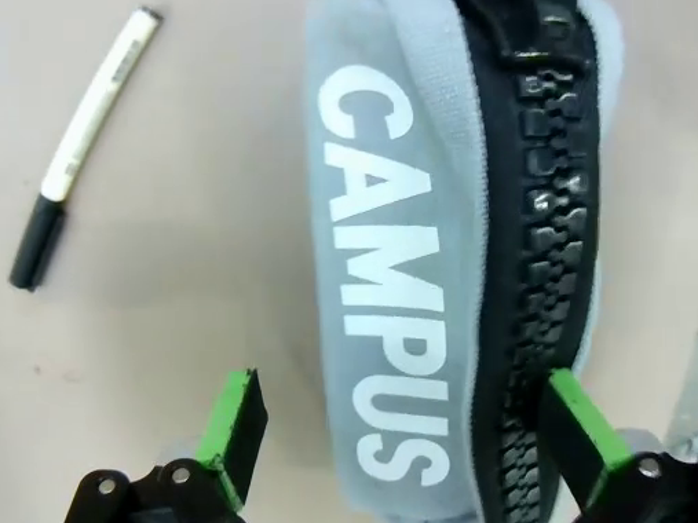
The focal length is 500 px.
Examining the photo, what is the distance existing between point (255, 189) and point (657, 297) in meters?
0.185

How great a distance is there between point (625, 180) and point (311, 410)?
0.170 meters

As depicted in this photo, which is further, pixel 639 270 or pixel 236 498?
pixel 639 270

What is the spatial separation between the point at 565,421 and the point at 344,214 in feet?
0.238

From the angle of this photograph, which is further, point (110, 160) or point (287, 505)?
point (287, 505)

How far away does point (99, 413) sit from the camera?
8.89 inches

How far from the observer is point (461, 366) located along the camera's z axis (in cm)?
11.9

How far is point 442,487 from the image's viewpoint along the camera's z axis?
0.138 meters

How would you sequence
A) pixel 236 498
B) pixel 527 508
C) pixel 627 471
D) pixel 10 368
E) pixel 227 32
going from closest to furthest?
pixel 627 471 < pixel 236 498 < pixel 527 508 < pixel 227 32 < pixel 10 368

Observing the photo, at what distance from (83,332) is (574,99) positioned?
0.221 m

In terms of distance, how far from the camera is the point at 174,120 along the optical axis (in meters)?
0.184

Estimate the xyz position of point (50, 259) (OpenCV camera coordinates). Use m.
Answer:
(-0.138, 0.000, 0.203)

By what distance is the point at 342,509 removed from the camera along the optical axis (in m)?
0.238

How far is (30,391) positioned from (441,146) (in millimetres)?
245

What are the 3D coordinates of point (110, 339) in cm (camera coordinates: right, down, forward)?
(-11.1, 3.6, 21.3)

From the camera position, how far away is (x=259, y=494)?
23.7 centimetres

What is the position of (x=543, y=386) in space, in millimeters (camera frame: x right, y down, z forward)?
(50, 32, 120)

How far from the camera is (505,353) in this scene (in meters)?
0.115

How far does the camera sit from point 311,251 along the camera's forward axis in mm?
198

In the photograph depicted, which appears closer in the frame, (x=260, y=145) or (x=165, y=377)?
(x=260, y=145)

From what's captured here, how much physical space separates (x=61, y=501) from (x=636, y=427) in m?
0.335

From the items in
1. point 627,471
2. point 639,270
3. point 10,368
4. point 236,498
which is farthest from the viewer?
point 10,368

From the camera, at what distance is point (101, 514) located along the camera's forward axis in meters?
0.080
